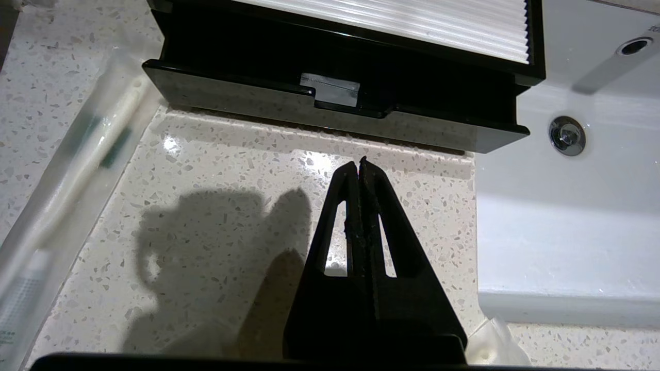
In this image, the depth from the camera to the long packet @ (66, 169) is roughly 18.6 centimeters.
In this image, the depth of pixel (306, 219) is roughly 21.7 centimeters.
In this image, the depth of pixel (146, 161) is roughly 20.6 centimeters.
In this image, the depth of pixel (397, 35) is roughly 17.8 centimeters.
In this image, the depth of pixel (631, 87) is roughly 44.7 centimeters.
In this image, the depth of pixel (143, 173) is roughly 20.4 centimeters.
